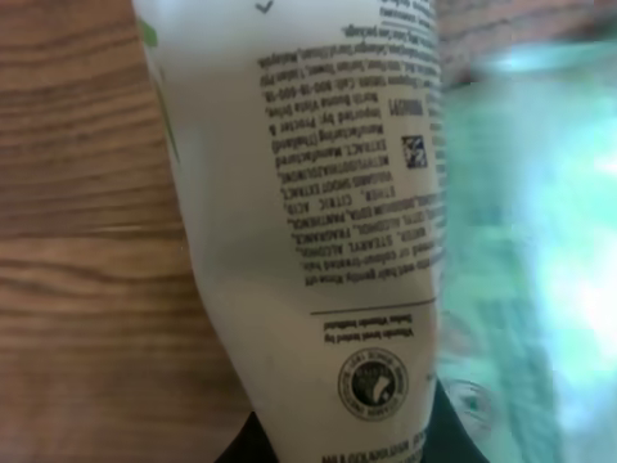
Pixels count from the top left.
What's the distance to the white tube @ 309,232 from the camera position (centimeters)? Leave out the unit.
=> 5.5
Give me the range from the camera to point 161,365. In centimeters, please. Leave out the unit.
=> 13.1
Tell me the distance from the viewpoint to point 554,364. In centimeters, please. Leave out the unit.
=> 10.7
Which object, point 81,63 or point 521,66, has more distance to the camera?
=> point 81,63
